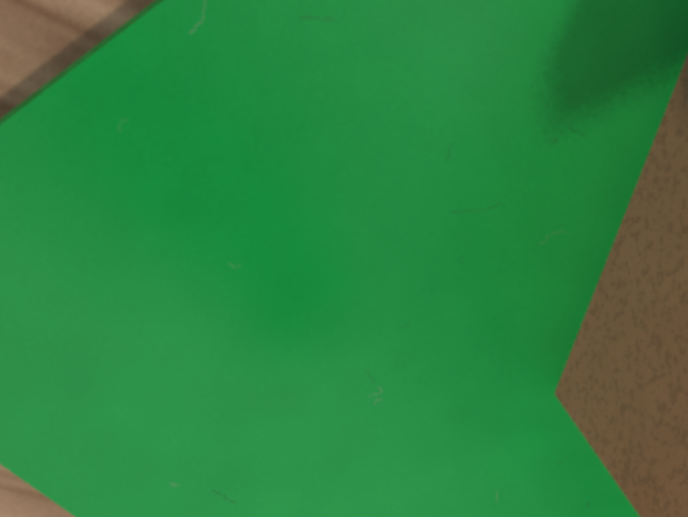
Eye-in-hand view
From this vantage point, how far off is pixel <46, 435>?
189mm
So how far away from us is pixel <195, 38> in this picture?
158mm
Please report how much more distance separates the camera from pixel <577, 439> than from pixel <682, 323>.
50mm
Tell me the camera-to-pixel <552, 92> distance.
179mm
